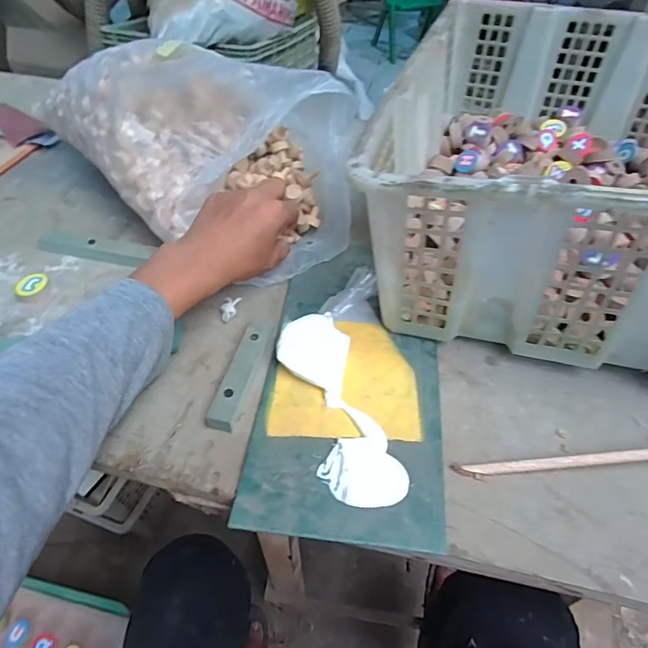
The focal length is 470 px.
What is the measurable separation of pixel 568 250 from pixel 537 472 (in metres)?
0.199

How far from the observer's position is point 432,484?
0.337m

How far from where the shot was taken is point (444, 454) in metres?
0.354

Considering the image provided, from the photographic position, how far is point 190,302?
36.8 centimetres

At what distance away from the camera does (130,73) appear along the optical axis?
479 millimetres

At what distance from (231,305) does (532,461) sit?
0.286m

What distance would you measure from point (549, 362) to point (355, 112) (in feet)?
0.944

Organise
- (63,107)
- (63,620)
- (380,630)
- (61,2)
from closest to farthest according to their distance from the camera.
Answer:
(63,107), (63,620), (380,630), (61,2)

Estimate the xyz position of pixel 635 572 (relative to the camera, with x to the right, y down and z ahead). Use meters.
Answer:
(0.200, 0.160, 0.302)

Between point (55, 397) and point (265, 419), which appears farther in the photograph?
point (265, 419)

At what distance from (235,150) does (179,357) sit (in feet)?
0.651

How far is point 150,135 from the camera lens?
466 millimetres

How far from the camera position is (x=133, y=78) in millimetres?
477

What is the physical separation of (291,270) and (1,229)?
13.28 inches

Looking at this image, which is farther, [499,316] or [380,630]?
[380,630]

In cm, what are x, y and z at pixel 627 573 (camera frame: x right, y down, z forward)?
(19.6, 16.1, 30.3)

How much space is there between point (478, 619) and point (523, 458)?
0.478ft

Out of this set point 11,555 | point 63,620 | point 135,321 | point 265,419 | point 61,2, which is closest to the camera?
point 11,555

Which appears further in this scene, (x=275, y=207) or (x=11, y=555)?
(x=275, y=207)

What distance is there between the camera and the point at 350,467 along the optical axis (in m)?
0.337

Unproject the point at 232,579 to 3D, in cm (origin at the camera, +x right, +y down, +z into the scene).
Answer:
(-10.5, 29.1, 53.6)

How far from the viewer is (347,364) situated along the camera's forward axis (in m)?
0.403

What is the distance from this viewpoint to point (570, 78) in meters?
0.610
